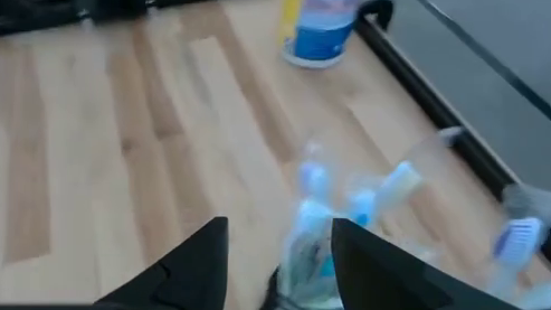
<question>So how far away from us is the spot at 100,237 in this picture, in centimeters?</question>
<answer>36.7 cm</answer>
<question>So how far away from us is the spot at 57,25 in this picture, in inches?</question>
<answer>22.8 in</answer>
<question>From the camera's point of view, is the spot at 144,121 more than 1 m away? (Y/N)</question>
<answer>N</answer>
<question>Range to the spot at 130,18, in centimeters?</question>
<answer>60.7 cm</answer>
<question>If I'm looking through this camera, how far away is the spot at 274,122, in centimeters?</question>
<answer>48.8 cm</answer>
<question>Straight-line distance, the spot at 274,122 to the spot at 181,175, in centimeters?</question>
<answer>14.3 cm</answer>
